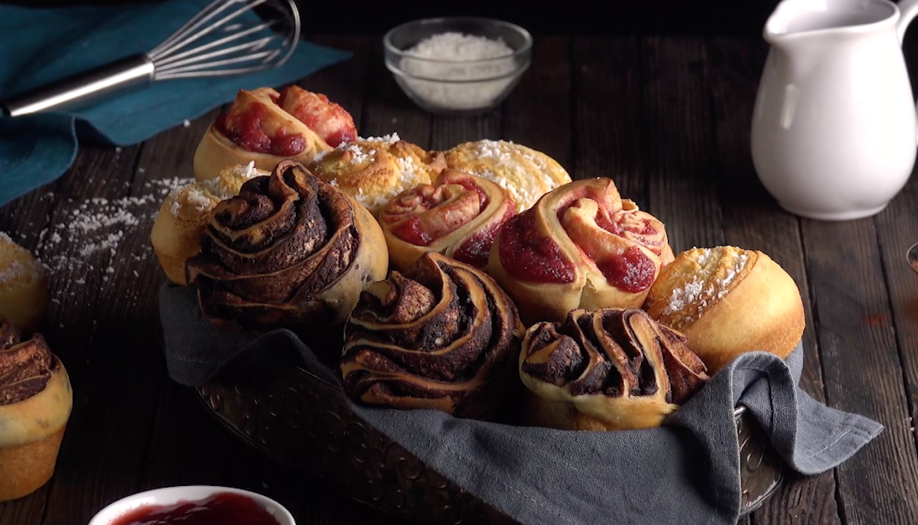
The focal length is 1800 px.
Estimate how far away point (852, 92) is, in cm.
100.9
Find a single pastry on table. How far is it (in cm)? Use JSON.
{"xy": [286, 256], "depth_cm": 77.3}
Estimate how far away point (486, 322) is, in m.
0.76
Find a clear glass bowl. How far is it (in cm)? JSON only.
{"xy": [458, 73], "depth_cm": 115.4}
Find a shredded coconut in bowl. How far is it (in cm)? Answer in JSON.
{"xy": [458, 70], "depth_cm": 115.4}
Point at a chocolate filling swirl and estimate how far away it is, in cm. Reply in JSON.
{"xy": [432, 341], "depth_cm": 74.7}
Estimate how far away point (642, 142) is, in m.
1.15
